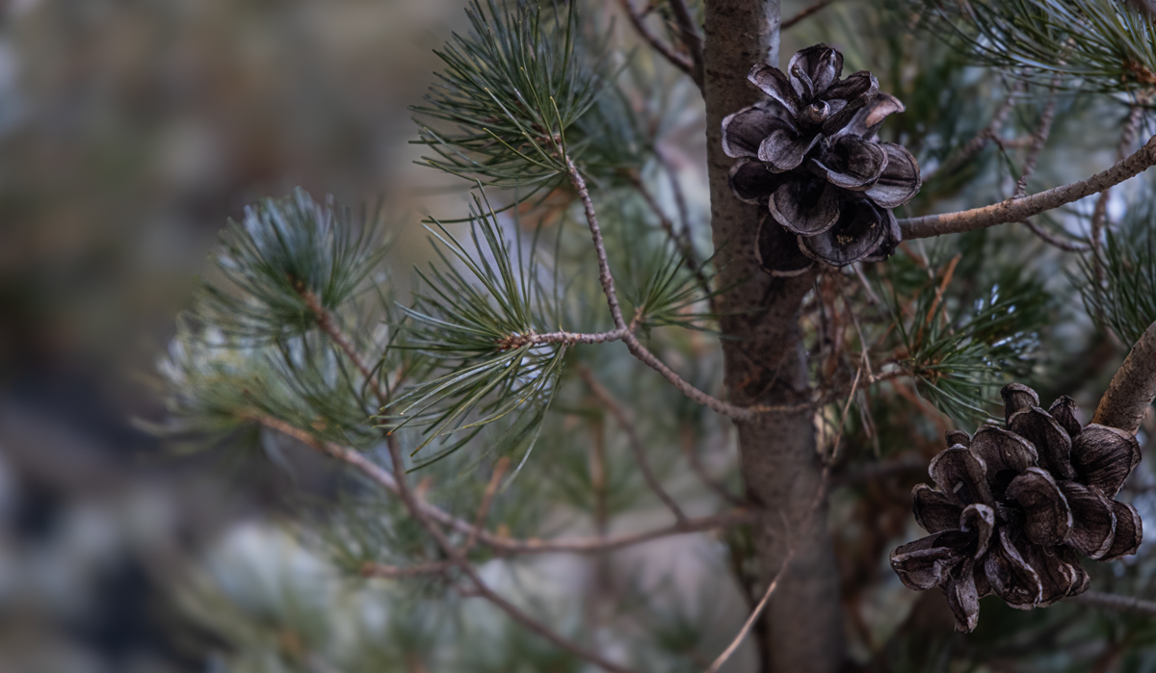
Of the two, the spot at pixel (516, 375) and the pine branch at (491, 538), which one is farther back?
pine branch at (491, 538)
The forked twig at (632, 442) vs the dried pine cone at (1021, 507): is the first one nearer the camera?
no
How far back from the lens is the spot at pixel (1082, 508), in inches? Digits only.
8.9
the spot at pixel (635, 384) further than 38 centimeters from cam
yes
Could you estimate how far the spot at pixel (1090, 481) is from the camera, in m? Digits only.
0.229
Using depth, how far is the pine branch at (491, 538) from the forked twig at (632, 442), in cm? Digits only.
7.4
